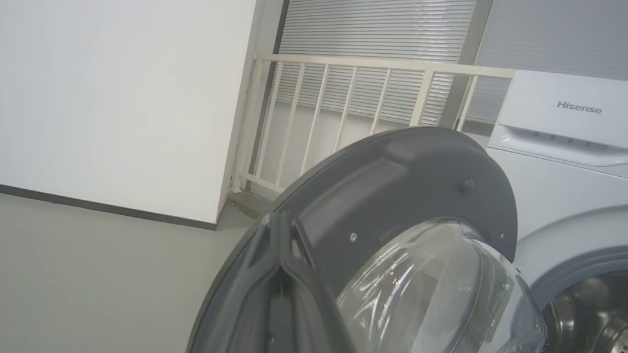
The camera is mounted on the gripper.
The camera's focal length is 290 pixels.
What's the distance to the point at 503,272 from the camera position in centimetres? A rough figure will do.

27 centimeters

The point at 457,190 is how far from the camera in centimetres? A rough figure will do.

27 centimeters

Where along the depth axis is the point at 573,274, counting from the camera in centimetres? A rough figure will do.

44 centimeters

